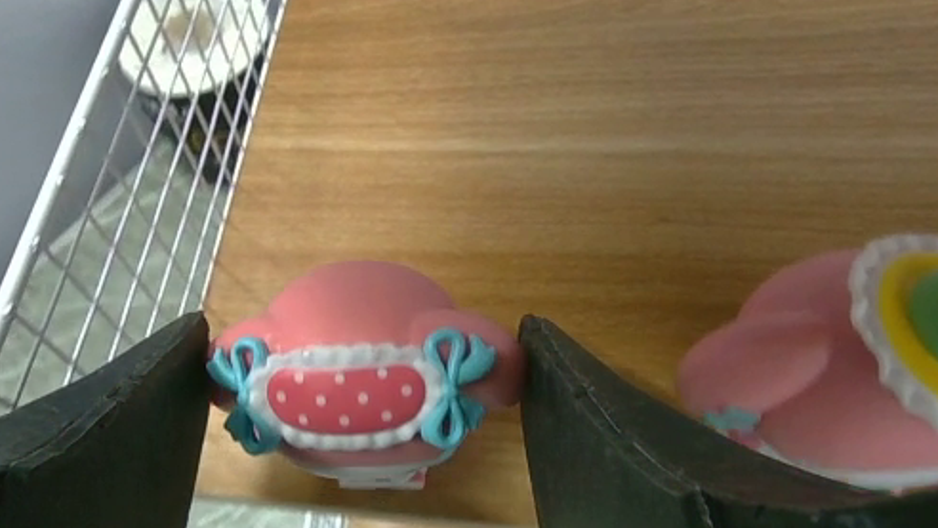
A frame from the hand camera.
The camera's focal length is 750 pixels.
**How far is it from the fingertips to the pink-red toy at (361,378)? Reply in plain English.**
The pink-red toy at (361,378) sits 3.1 centimetres from the gripper's fingertips.

